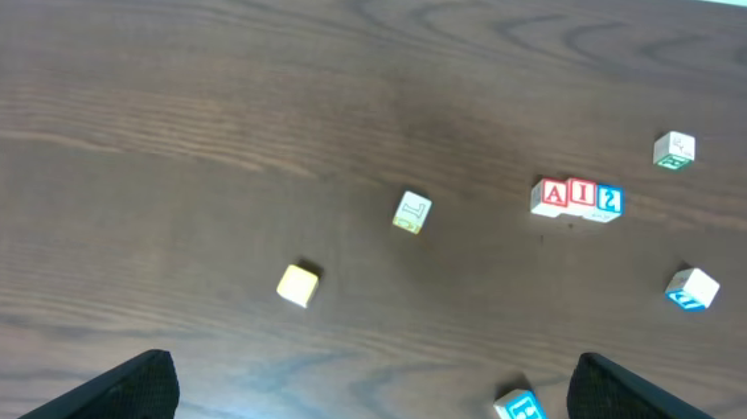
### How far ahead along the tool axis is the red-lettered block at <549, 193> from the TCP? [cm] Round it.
About 36 centimeters along the axis.

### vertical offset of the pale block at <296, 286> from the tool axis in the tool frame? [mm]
Move the gripper 165 millimeters down.

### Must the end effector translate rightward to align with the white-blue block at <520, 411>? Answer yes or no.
yes

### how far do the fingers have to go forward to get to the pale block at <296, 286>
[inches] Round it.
Roughly 11 inches ahead of the tips.

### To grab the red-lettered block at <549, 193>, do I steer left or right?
Hmm, right.

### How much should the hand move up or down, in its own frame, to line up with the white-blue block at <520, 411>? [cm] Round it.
The gripper should go 26 centimeters down.

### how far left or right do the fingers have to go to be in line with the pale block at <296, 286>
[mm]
Roughly 70 millimeters left.

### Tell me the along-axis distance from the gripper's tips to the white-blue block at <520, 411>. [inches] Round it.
About 8 inches, forward only.

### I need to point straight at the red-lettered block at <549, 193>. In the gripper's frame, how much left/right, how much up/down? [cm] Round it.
It's 19 centimeters right and 10 centimeters down.

